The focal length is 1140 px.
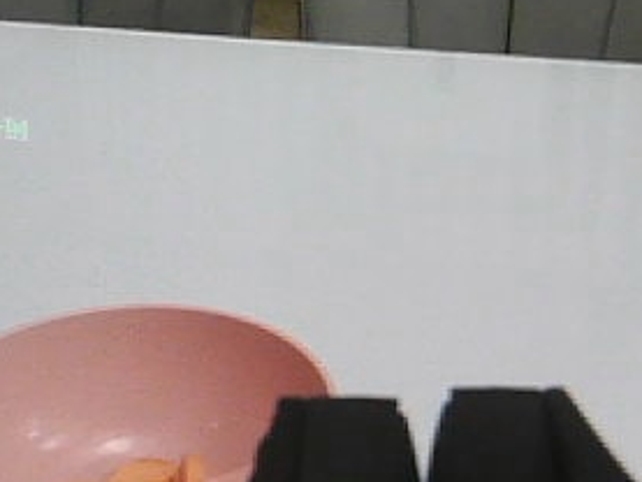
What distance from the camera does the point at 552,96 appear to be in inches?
32.06

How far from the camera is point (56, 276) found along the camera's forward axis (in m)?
0.565

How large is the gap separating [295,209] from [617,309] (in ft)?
0.621

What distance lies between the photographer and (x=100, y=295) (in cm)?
54.9

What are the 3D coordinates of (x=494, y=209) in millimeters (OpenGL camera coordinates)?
(98, 18, -640)

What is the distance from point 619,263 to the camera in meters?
0.585

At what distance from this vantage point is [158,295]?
1.795ft

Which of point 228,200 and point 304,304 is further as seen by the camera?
point 228,200

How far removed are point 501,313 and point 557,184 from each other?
162 mm

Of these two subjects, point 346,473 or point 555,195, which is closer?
point 346,473

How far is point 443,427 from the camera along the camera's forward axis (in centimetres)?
10.9

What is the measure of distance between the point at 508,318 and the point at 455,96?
0.311 m

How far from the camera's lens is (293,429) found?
0.106 m

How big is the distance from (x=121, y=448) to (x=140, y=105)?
398 millimetres

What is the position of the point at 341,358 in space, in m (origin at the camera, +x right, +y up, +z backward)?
(0.009, -0.051, -0.500)

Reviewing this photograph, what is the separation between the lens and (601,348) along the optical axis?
1.669 feet

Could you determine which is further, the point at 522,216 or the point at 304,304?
the point at 522,216
